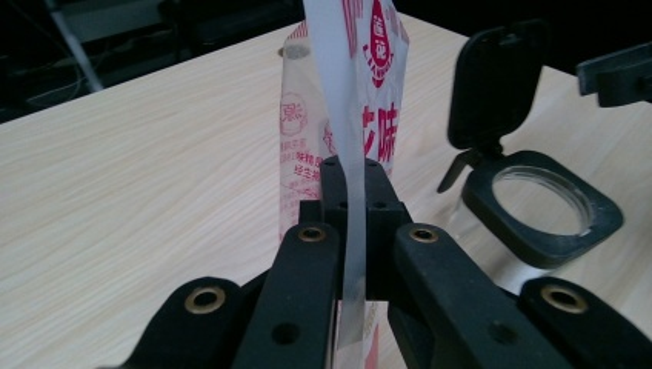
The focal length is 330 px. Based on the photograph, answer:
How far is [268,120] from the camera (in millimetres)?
394

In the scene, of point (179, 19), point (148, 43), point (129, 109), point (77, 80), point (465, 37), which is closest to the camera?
point (129, 109)

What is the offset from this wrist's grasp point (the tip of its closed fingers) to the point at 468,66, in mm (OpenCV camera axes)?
(73, -76, 78)

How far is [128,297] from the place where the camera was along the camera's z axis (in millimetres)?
246

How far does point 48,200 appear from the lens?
0.310 m

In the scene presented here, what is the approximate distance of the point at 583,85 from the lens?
239mm

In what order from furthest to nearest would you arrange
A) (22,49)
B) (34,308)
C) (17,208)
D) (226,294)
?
(22,49), (17,208), (34,308), (226,294)

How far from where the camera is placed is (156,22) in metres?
1.542

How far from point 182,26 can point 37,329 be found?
112.5 centimetres

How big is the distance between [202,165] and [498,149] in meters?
0.272

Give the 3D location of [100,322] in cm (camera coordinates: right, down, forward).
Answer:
(-15.9, 9.7, 23.4)

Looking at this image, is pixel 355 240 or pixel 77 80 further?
pixel 77 80

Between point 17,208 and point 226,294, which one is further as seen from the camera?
point 17,208

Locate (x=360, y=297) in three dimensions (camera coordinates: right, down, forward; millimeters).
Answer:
(9, 29, 85)

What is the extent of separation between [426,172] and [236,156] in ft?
0.649

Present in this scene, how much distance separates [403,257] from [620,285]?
0.936 feet

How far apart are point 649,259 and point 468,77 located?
23.0 centimetres

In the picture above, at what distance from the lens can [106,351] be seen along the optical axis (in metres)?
0.221

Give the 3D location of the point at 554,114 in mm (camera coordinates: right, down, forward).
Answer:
(279, -86, 404)

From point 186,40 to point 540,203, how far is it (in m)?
1.196

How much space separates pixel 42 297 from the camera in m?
0.246

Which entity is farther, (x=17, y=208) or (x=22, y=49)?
(x=22, y=49)

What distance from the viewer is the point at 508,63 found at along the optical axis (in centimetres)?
20.5

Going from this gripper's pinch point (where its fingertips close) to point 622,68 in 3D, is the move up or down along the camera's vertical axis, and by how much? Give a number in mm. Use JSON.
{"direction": "up", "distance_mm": 86}

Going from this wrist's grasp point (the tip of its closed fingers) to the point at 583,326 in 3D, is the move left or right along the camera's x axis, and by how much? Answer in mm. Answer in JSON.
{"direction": "right", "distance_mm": 31}

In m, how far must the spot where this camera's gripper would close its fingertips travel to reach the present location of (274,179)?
0.224

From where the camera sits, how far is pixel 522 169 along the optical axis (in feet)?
0.748
